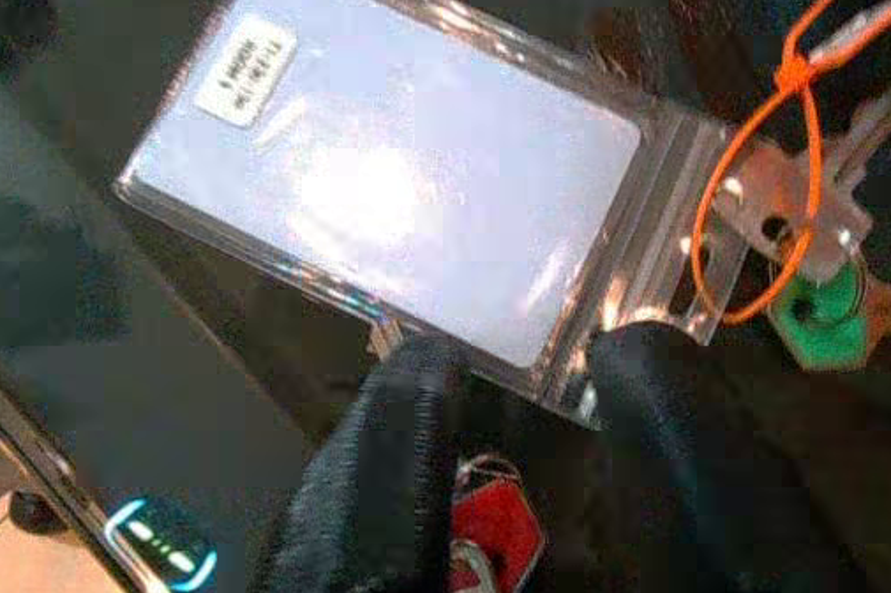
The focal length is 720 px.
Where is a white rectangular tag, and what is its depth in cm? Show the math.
Location: (256, 52)
Edges: (220, 117), (272, 23)
Size in pixels = √((272 − 220)² + (117 − 23)²) = 107 px
Real size ≈ 2.1 cm
Distance from the camera = focal length × real size / size in pixels = 720 × 2.1 / 107 = 14.1 cm
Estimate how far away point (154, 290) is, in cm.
13.9
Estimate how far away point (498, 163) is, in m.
0.128
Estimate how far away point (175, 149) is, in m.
0.133
